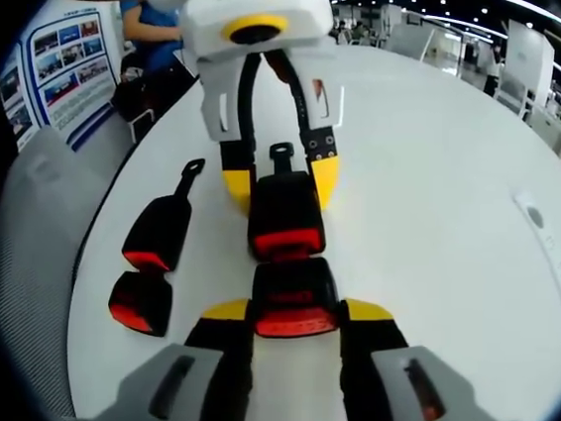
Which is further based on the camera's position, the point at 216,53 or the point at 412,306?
the point at 412,306

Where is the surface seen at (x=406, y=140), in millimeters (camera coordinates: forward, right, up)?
(235, 169, 96)

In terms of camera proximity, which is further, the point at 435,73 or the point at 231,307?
the point at 435,73

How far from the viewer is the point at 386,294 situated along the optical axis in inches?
4.82

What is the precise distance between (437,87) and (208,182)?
0.681 metres

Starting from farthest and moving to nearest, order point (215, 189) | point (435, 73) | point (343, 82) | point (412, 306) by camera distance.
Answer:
point (435, 73) → point (343, 82) → point (215, 189) → point (412, 306)

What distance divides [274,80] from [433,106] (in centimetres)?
39.9

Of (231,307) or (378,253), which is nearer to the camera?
(231,307)

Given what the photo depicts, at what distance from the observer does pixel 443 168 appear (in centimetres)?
19.2

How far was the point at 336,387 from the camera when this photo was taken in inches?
3.49

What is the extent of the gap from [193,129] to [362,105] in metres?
0.306

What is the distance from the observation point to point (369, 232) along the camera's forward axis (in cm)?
15.7

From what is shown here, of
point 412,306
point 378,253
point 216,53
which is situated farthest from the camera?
point 378,253

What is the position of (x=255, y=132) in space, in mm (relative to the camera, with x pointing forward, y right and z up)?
(289, -37, 114)

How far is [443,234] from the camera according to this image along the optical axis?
0.464 ft

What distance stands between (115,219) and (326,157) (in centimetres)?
26.8

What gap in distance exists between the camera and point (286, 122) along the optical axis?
297 millimetres

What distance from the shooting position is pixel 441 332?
93 millimetres

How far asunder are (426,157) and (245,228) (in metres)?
0.228

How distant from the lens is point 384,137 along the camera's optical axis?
0.798 ft

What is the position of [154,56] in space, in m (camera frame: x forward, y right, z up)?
(0.654, -0.610, 0.722)

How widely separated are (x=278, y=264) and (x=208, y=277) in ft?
0.205

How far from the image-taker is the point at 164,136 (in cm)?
35.6
